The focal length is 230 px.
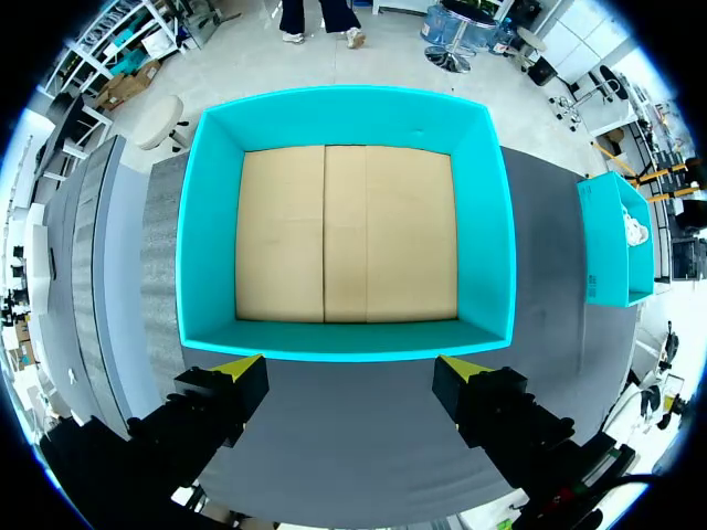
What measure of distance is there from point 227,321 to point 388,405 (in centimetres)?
29.3

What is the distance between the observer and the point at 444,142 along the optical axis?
12.24 inches

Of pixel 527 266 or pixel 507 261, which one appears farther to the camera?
pixel 527 266

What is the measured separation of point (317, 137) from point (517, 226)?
0.381 metres

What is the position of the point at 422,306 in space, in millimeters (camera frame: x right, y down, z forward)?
(108, 54, 341)

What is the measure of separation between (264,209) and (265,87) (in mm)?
295

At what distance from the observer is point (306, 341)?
0.805ft

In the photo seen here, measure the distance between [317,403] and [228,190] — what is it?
37.1 cm

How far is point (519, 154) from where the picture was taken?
1.142 feet

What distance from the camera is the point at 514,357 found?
13.62 inches

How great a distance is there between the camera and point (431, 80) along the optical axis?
35.5 cm

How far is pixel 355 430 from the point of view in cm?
34.5

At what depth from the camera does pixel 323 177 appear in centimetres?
34.0

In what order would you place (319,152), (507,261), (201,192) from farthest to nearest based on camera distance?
1. (319,152)
2. (201,192)
3. (507,261)

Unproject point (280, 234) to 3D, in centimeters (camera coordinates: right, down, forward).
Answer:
(-10.9, -5.5, 34.1)

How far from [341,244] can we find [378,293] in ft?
0.293

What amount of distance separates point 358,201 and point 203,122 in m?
0.256

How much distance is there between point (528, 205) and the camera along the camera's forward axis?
13.64 inches

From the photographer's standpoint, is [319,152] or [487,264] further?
[319,152]

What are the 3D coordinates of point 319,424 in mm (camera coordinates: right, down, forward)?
(-56, 271, 345)

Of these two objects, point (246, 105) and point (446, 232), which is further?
point (446, 232)

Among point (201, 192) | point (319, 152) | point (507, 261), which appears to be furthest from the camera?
point (319, 152)

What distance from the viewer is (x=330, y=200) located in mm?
343
